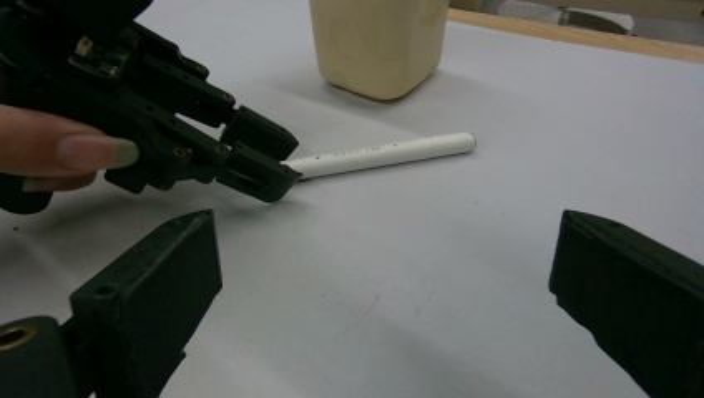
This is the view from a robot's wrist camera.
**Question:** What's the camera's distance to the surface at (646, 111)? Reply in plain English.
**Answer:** 9.7 inches.

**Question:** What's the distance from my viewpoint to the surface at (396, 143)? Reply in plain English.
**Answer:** Approximately 8.8 inches.

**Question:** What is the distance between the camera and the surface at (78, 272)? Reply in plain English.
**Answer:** Maybe 7.1 inches.

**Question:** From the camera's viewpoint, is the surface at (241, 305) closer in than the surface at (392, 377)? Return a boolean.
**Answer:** false

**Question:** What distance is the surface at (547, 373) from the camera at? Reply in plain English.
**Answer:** Around 5.3 inches.

